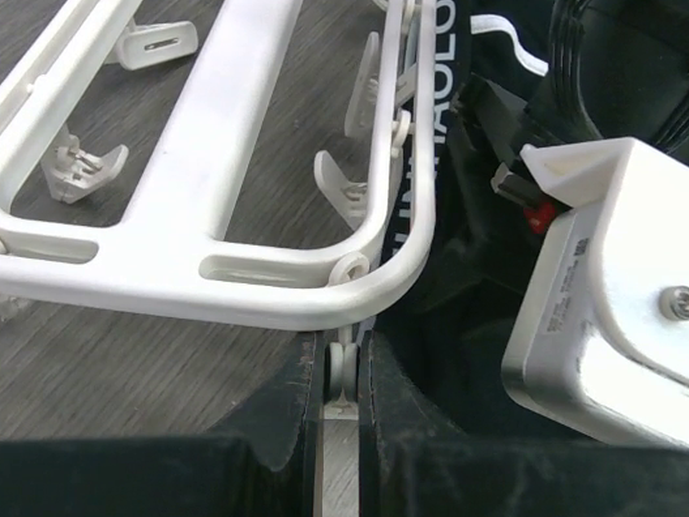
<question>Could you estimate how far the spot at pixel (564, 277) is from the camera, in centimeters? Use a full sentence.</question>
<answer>In camera coordinates, the spot at pixel (564, 277) has a depth of 11.6 centimeters.</answer>
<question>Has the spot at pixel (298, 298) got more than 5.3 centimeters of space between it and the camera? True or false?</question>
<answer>True</answer>
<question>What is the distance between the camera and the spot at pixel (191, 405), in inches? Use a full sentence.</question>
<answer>The camera sees the spot at pixel (191, 405) at a depth of 8.8 inches.</answer>
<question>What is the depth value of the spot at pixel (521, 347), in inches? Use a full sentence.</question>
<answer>In camera coordinates, the spot at pixel (521, 347) has a depth of 4.7 inches.</answer>
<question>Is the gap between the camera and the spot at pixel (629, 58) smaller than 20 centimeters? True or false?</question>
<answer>True</answer>
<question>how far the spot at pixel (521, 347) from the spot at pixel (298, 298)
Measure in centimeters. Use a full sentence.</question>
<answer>The distance of the spot at pixel (521, 347) from the spot at pixel (298, 298) is about 4.9 centimeters.</answer>
